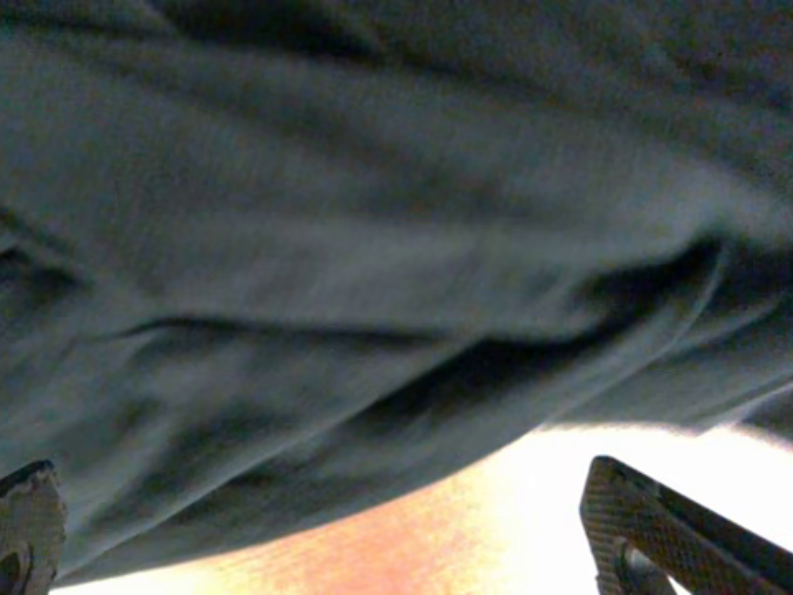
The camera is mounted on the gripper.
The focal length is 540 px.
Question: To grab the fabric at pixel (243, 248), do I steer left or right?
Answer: left

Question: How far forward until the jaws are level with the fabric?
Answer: 0.088 m

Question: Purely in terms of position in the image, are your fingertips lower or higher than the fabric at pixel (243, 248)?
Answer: lower

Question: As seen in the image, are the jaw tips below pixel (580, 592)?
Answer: no

